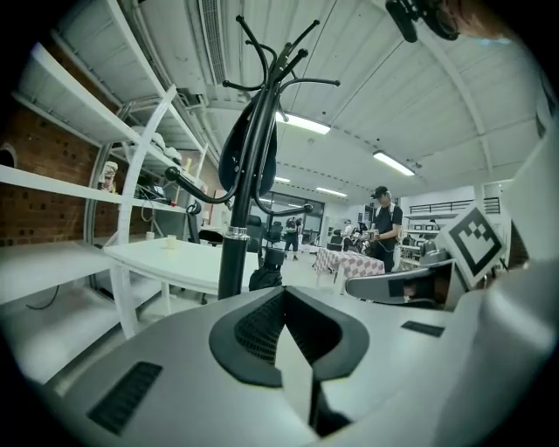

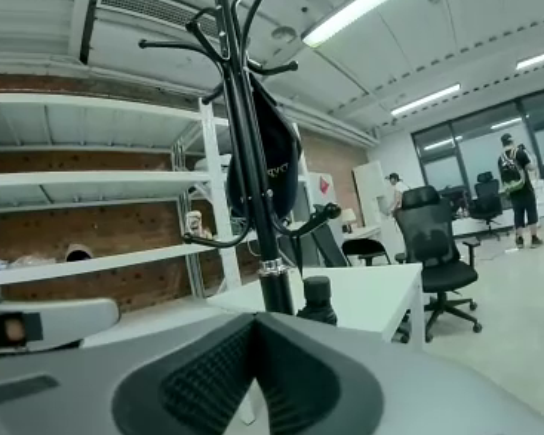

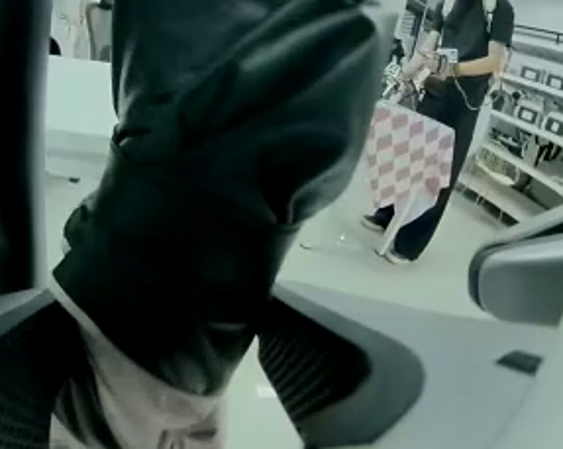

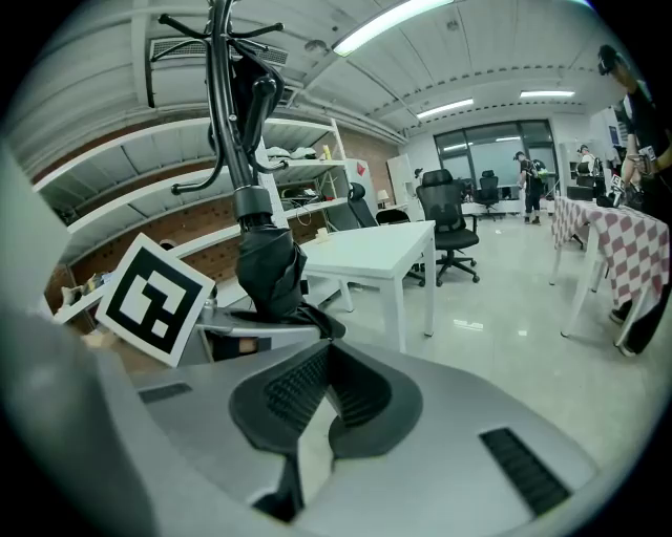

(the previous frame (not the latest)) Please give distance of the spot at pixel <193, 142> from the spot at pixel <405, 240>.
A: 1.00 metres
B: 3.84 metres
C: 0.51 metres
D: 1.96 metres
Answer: D
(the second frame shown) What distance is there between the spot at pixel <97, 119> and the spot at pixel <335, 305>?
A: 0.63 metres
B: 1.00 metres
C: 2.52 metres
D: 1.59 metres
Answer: D
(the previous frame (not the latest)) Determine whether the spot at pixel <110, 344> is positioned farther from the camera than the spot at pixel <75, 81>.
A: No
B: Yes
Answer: A
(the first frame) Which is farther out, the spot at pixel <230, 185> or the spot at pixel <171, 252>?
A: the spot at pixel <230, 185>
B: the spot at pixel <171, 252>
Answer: B
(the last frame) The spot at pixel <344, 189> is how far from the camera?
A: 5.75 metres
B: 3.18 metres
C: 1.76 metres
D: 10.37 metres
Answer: C
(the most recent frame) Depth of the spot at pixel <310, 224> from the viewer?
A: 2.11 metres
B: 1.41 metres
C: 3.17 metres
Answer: A
